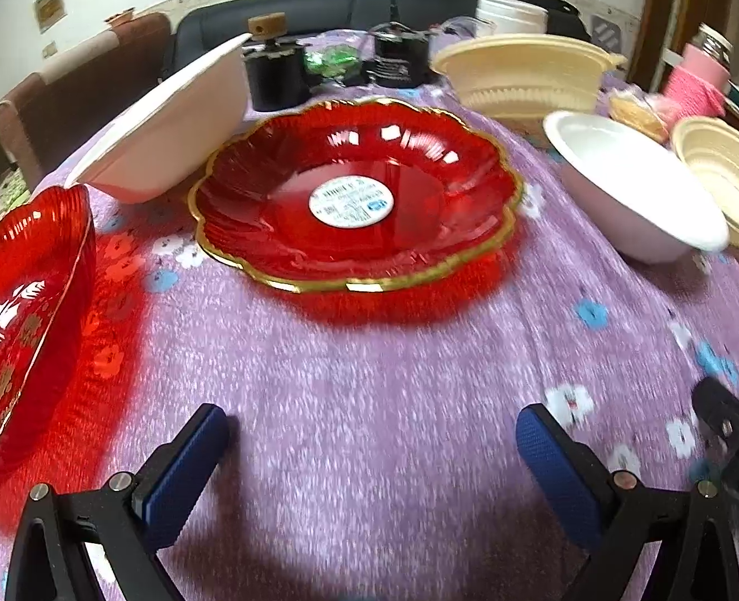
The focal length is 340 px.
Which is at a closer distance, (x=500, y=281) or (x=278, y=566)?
(x=278, y=566)

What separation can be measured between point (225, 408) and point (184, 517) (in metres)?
0.047

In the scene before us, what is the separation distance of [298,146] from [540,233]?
0.149 m

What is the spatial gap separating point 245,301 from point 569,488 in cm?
13.6

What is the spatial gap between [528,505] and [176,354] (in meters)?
0.144

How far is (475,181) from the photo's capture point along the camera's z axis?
0.536ft

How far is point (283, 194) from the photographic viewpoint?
181mm

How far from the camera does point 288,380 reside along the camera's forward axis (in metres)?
0.119

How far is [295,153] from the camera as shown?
0.630 ft

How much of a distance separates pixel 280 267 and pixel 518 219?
0.405 feet

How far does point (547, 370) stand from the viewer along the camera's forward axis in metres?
0.119

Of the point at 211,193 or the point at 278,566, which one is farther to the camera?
the point at 211,193

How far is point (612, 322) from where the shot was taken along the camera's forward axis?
0.129 m

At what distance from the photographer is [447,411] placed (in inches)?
4.39

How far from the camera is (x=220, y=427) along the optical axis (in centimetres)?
9.9

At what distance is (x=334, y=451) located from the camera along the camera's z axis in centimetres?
10.4

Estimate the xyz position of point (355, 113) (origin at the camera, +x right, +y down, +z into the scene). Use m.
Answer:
(-0.009, -0.120, 0.196)

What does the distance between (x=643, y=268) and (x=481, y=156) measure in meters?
0.113

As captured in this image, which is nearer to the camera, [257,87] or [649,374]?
[649,374]

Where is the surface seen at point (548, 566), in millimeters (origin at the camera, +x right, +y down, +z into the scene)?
(59, 87, 75)

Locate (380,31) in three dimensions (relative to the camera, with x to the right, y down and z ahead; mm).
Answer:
(10, -267, 262)

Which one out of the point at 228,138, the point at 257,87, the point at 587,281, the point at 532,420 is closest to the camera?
the point at 532,420

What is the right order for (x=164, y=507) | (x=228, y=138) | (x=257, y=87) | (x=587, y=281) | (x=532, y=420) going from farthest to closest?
1. (x=257, y=87)
2. (x=228, y=138)
3. (x=587, y=281)
4. (x=532, y=420)
5. (x=164, y=507)
